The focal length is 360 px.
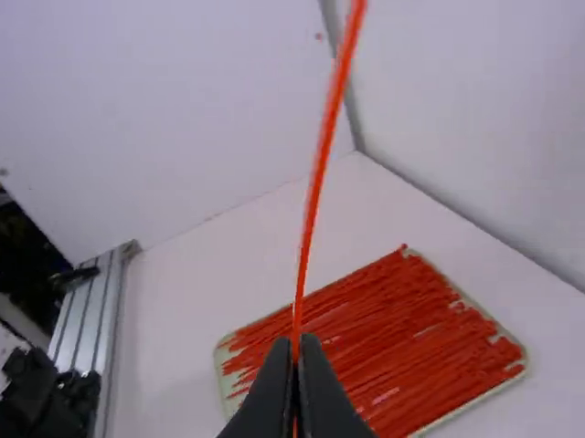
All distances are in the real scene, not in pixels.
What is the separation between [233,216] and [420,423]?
0.626m

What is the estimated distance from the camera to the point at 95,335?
63.6 centimetres

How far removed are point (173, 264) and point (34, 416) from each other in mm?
430

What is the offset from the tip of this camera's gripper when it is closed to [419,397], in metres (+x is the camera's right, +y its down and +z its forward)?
(0.147, 0.171, 0.324)

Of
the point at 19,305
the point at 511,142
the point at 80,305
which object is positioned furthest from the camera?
the point at 19,305

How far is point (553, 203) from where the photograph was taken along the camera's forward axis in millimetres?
478

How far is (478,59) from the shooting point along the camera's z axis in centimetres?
49.3

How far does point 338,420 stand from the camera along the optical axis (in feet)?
0.183

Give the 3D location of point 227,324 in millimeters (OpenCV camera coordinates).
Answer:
(-114, 174, 614)

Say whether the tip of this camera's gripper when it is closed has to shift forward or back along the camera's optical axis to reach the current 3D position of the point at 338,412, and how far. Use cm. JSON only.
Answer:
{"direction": "back", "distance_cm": 3.7}

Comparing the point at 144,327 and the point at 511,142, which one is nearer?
the point at 511,142

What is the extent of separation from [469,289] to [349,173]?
1.458 feet

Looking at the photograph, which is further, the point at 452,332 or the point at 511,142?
the point at 511,142

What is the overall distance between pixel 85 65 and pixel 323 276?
602 mm

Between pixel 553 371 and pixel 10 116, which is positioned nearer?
pixel 553 371

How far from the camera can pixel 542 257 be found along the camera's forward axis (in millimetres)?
539

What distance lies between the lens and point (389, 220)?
706mm

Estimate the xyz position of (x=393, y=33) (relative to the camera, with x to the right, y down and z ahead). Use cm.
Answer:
(17.9, -34.2, 63.9)

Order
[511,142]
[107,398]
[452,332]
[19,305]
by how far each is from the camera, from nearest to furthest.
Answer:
[452,332] → [511,142] → [107,398] → [19,305]

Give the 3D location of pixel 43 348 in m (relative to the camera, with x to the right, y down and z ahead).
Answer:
(-0.816, 0.408, 1.157)

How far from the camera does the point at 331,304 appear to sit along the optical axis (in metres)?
0.573

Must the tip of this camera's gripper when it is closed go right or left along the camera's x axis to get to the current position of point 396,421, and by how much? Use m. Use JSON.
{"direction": "right", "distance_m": 0.117}

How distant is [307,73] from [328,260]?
459 millimetres

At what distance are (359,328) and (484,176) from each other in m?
0.322

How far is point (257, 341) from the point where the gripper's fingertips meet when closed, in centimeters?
49.2

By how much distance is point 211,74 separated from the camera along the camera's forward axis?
76.8cm

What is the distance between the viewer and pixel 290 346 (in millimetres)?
84
